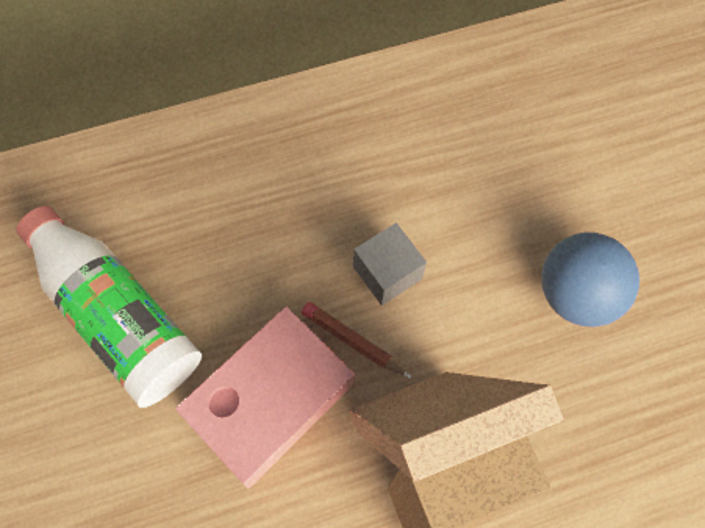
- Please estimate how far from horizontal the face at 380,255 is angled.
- 0 degrees
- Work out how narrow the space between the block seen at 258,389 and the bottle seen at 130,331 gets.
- 0.7 in
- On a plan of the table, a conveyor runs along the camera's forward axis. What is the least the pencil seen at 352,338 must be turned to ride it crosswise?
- 34 degrees
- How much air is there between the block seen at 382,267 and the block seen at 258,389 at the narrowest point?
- 2.2 in
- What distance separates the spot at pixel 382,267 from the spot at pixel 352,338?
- 2.2 in
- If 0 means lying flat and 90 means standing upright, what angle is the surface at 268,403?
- 0 degrees
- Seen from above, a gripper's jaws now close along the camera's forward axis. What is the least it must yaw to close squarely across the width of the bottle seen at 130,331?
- 47 degrees
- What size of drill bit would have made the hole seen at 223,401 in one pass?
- 0.8 in
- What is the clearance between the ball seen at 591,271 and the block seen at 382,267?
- 3.2 in
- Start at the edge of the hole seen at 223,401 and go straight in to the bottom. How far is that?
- 0.3 in
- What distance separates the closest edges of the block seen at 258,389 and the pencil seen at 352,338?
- 0.3 in
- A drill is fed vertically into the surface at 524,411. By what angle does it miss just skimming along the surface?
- 75 degrees
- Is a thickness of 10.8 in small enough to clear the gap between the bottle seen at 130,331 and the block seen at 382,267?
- no
